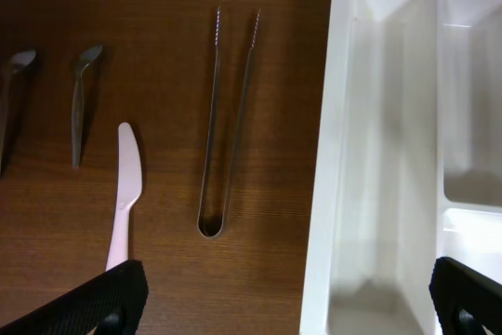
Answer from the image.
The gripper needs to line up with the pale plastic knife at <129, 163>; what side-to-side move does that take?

left by 14.8 centimeters

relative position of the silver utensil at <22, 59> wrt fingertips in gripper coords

left by 26.8 centimeters, up by 3.9 centimeters, forward by 24.5 centimeters

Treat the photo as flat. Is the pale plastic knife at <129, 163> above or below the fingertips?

above

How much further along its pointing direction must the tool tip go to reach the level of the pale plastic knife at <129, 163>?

17.9 centimeters

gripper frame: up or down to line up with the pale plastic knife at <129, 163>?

down

